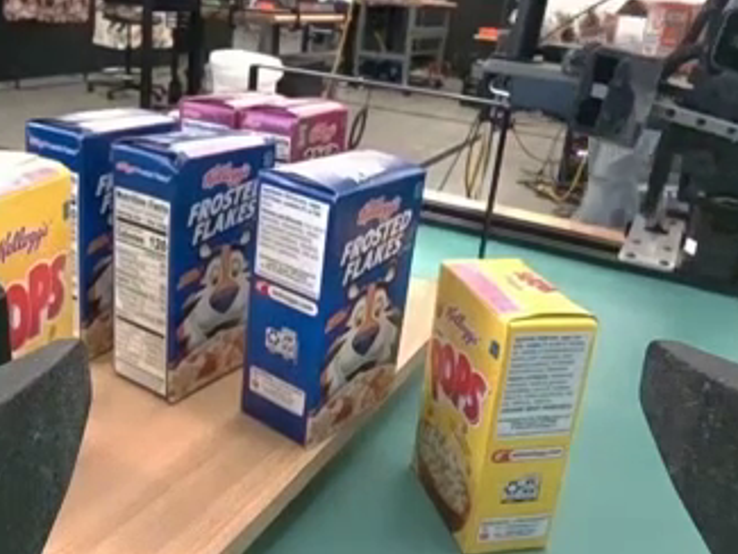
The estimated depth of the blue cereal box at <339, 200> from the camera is 29.3cm.
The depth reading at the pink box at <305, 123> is 44.3cm.
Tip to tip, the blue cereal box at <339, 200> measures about 12.7cm.
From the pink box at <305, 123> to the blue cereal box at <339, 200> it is 16.0cm.
